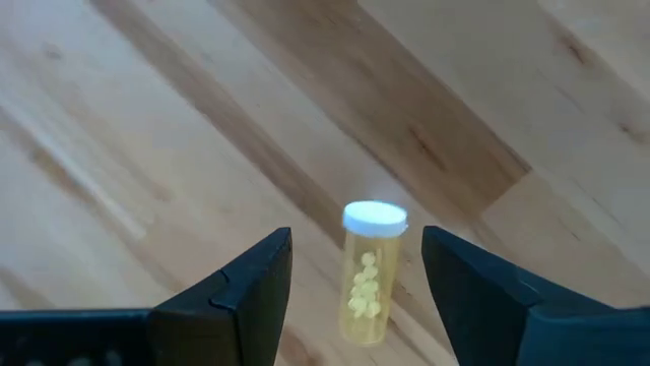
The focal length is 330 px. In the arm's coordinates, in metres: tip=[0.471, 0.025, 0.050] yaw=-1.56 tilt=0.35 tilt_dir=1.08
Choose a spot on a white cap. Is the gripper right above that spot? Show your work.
White cap: at (375, 216)
Where the gripper would land: (383, 207)
Error right in the image ≈ -0.003 m
Error up in the image ≈ -0.003 m
Image right, in the arm's axes = (cos(yaw), sin(yaw)) = (cos(-1.56), sin(-1.56)) = (0.011, -1.000)
Image up, in the arm's axes = (-sin(yaw), cos(yaw)) = (1.000, 0.011)
Move = error right · image right + error up · image up = -0.003 · (0.011, -1.000) + (-0.003) · (1.000, 0.011) = (-0.003, 0.003) m
Target = tip + move = (0.471, 0.025) + (-0.003, 0.003) = (0.468, 0.028) m
Distance to move = √((-0.003)² + 0.003²) = 0.004 m
Lined up (within 0.02 m)? 0.004 < 0.02, so yes
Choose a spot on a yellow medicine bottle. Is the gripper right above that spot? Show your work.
Yellow medicine bottle: at (366, 285)
Where the gripper would land: (383, 207)
Error right in the image ≈ -0.007 m
Error up in the image ≈ -0.040 m
Image right, in the arm's axes = (cos(yaw), sin(yaw)) = (cos(-1.56), sin(-1.56)) = (0.011, -1.000)
Image up, in the arm's axes = (-sin(yaw), cos(yaw)) = (1.000, 0.011)
Move = error right · image right + error up · image up = -0.007 · (0.011, -1.000) + (-0.040) · (1.000, 0.011) = (-0.040, 0.007) m
Target = tip + move = (0.471, 0.025) + (-0.040, 0.007) = (0.431, 0.032) m
Distance to move = √((-0.040)² + 0.007²) = 0.041 m
Lined up (within 0.02 m)? 0.041 ≥ 0.02, so no
